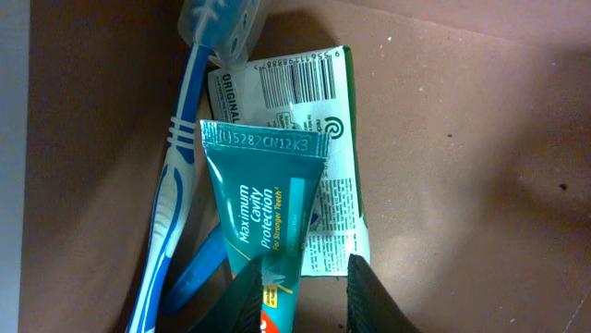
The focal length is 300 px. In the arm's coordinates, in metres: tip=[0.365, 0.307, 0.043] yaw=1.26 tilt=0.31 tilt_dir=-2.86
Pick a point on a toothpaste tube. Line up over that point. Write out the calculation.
Toothpaste tube: pixel (265, 161)
Spot straight below the gripper: (294, 270)
Offset right in the picture ≈ -0.008 m
Offset up in the picture ≈ 0.036 m
Picture right, in the arm's axes = (cos(yaw), sin(yaw)) = (cos(1.26), sin(1.26)) = (0.306, 0.952)
Picture up, in the arm's axes = (-sin(yaw), cos(yaw)) = (-0.952, 0.306)
Move = offset right × picture right + offset up × picture up = -0.008 × (0.306, 0.952) + 0.036 × (-0.952, 0.306) = (-0.037, 0.003) m
Target = tip + move = (0.365, 0.307) + (-0.037, 0.003) = (0.328, 0.310) m
Length of the move = √((-0.037)² + 0.003²) = 0.037 m
Lined up before the move (within 0.02 m)? 0.037 ≥ 0.02, so no
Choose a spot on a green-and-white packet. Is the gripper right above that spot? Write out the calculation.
Green-and-white packet: pixel (290, 92)
Spot straight below the gripper: (294, 270)
Offset right in the picture ≈ -0.005 m
Offset up in the picture ≈ 0.058 m
Picture right, in the arm's axes = (cos(yaw), sin(yaw)) = (cos(1.26), sin(1.26)) = (0.306, 0.952)
Picture up, in the arm's axes = (-sin(yaw), cos(yaw)) = (-0.952, 0.306)
Move = offset right × picture right + offset up × picture up = -0.005 × (0.306, 0.952) + 0.058 × (-0.952, 0.306) = (-0.057, 0.013) m
Target = tip + move = (0.365, 0.307) + (-0.057, 0.013) = (0.308, 0.320) m
Length of the move = √((-0.057)² + 0.013²) = 0.058 m
Lined up (within 0.02 m)? 0.058 ≥ 0.02, so no
